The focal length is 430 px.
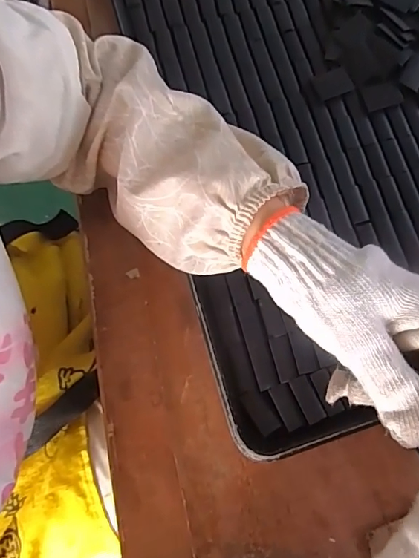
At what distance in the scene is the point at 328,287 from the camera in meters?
0.214

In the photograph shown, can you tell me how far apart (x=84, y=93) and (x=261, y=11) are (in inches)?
7.86

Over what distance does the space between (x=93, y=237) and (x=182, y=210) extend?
13.8 cm

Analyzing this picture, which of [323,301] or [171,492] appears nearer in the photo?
[323,301]

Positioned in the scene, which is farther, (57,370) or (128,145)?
(57,370)

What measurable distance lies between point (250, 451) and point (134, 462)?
96mm

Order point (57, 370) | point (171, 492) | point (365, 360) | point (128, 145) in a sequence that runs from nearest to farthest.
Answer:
point (365, 360) < point (128, 145) < point (171, 492) < point (57, 370)

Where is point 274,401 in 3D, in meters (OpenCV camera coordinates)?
(0.048, 0.085, 0.291)

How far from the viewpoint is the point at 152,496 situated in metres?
0.316

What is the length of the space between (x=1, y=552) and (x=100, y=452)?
0.366 ft

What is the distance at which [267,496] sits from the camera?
0.950 ft

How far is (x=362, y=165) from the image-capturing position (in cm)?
33.5

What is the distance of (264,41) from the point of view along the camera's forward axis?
0.383 meters

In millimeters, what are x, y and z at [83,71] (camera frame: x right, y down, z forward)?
(-70, -126, 291)

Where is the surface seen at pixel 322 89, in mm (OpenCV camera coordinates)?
(100, -158, 356)

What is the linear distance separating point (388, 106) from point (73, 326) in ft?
1.137

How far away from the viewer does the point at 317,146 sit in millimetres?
346

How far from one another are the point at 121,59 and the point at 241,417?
0.246 meters

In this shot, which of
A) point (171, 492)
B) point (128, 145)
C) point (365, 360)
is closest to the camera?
point (365, 360)

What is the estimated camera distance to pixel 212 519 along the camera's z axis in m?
0.291

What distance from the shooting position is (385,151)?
33.6 centimetres

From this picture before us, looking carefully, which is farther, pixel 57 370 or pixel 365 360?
pixel 57 370

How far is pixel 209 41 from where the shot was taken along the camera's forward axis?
391 mm
